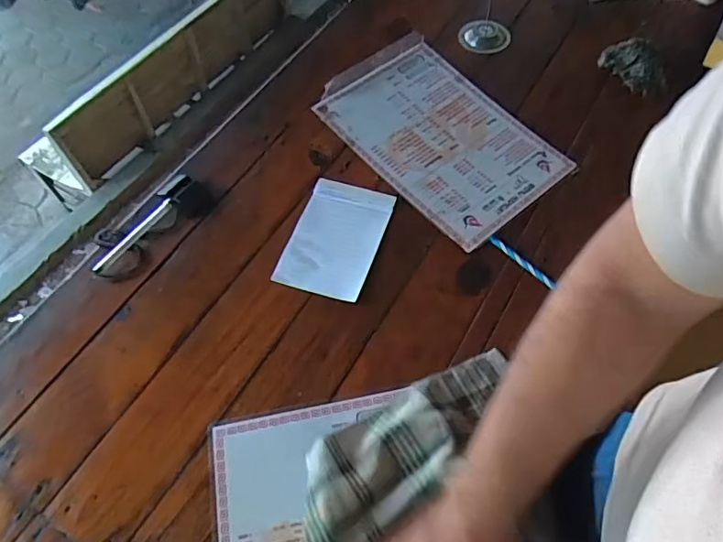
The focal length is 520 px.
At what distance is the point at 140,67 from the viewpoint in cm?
212.4

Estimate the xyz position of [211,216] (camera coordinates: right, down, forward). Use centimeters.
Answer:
(-19.2, -7.0, 66.0)

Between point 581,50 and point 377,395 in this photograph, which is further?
point 581,50

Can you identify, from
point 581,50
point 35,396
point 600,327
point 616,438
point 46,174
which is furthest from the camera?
point 46,174

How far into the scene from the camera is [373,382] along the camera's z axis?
0.548m

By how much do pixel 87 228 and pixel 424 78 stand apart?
1879mm

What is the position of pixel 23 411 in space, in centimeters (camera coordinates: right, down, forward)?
(-34.9, 14.5, 53.4)

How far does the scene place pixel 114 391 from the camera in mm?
549

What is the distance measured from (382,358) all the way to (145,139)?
86.71 inches

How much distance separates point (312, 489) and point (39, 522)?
0.259 metres

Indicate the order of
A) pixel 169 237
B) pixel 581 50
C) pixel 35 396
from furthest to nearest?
pixel 581 50
pixel 169 237
pixel 35 396

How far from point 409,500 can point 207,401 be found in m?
0.227

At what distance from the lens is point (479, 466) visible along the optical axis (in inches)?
16.16

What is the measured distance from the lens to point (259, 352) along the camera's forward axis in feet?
1.838

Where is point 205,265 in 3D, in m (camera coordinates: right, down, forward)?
(-0.190, -0.006, 0.629)

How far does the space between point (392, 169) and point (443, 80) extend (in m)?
0.191

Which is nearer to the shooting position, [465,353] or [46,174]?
[465,353]

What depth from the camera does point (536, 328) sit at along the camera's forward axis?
388 millimetres

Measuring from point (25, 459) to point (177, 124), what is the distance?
7.354ft

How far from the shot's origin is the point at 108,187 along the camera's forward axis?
2.200 metres

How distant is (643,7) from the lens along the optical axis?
0.878 meters

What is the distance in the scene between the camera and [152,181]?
236.0 centimetres

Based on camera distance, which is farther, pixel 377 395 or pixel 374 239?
pixel 374 239
